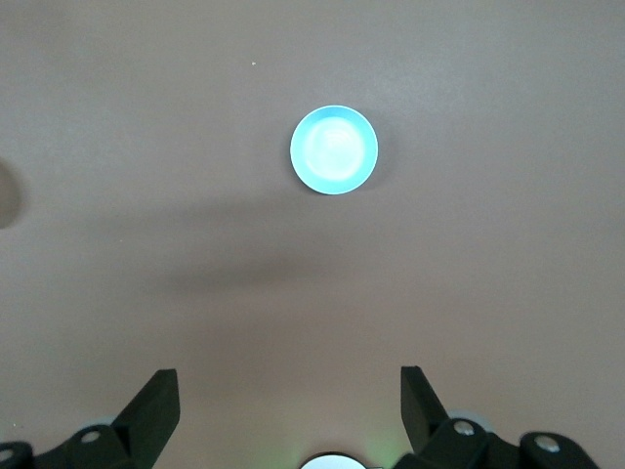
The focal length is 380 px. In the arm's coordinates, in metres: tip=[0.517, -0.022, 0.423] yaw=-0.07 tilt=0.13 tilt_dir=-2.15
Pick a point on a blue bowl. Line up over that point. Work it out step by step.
Blue bowl: pixel (333, 142)
Going straight down, the gripper lands at: (323, 209)
Error right in the image ≈ 0.016 m
Error up in the image ≈ 0.101 m
Image right, in the arm's axes = (cos(yaw), sin(yaw)) = (cos(-0.07), sin(-0.07)) = (0.998, -0.070)
Image up, in the arm's axes = (-sin(yaw), cos(yaw)) = (0.070, 0.998)
Move = error right × image right + error up × image up = 0.016 × (0.998, -0.070) + 0.101 × (0.070, 0.998) = (0.023, 0.100) m
New position = tip + move = (0.517, -0.022) + (0.023, 0.100) = (0.540, 0.078) m
Distance to move = √(0.023² + 0.100²) = 0.103 m
Already lined up (within 0.02 m)? 0.103 ≥ 0.02, so no
